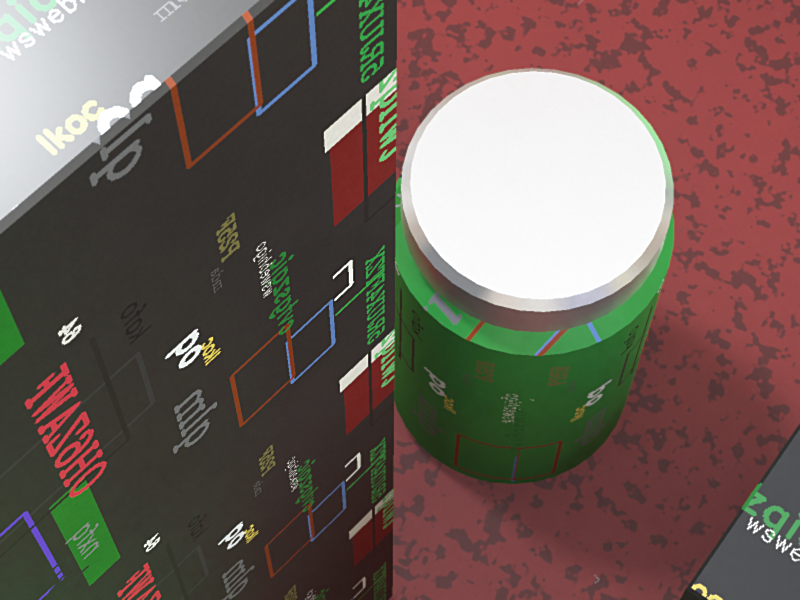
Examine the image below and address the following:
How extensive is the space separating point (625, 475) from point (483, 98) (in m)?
0.130

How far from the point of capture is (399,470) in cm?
50.6

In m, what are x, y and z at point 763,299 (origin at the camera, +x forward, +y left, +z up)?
(0.526, -0.098, 0.000)

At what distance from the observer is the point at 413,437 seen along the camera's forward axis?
1.671ft

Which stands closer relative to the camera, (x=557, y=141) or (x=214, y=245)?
(x=214, y=245)

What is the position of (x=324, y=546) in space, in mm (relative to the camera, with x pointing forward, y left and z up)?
(400, 16, -51)

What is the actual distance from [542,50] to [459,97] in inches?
5.59

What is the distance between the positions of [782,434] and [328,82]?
0.981ft

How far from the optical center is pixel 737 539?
0.421 m

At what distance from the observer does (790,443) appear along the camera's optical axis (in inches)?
16.91

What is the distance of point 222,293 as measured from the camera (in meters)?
0.260

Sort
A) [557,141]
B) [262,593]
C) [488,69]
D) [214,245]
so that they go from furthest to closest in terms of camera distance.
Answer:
1. [488,69]
2. [557,141]
3. [262,593]
4. [214,245]

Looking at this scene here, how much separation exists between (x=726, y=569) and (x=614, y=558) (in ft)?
0.263

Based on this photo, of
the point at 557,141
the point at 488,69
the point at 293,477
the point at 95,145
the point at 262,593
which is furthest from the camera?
the point at 488,69

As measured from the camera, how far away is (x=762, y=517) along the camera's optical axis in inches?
16.64

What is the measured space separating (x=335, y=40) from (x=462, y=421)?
9.52 inches

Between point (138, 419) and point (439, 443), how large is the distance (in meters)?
0.226

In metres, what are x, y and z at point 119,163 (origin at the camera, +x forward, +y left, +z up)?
(0.210, 0.030, 0.015)

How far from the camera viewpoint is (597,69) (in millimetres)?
554

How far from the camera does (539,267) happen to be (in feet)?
1.326

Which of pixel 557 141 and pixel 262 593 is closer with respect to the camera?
pixel 262 593

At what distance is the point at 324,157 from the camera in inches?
10.01
